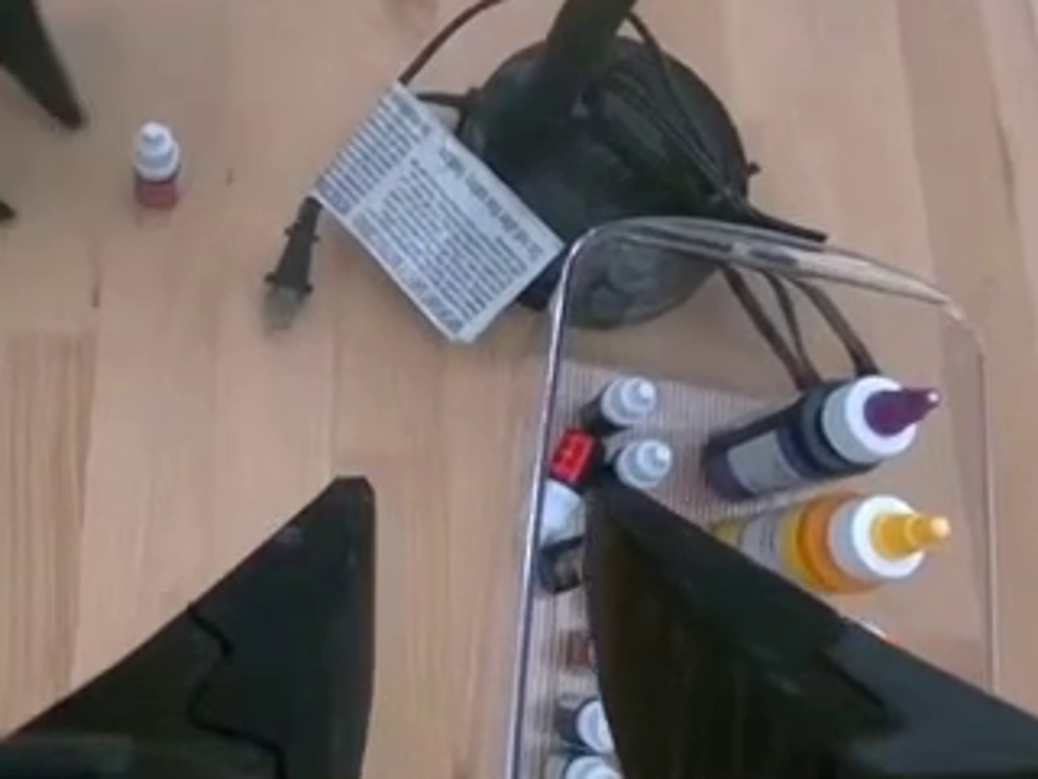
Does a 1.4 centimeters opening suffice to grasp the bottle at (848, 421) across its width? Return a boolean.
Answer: False
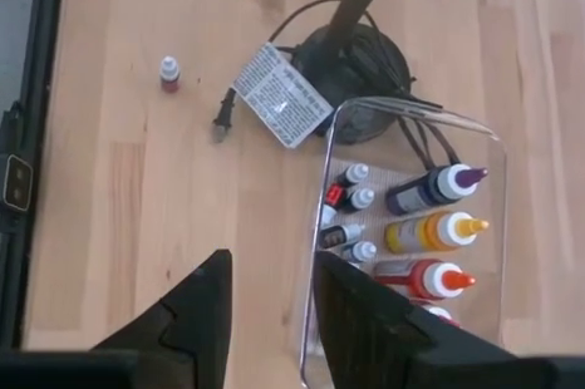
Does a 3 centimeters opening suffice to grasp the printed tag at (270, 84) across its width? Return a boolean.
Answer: False
